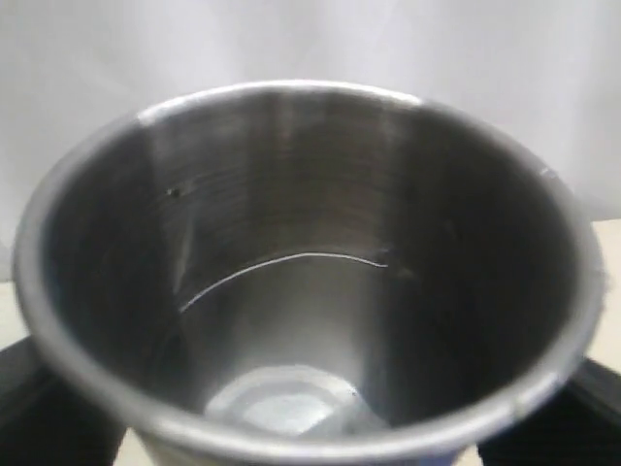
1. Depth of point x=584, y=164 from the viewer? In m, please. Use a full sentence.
The distance between the lens and point x=584, y=164 is 0.427 m.
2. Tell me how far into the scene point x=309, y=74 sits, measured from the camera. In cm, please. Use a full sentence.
The distance between the lens and point x=309, y=74 is 32.7 cm.
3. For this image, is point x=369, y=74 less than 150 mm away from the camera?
no
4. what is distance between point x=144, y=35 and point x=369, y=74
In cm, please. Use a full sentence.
Point x=369, y=74 lies at a distance from point x=144, y=35 of about 14.9 cm.
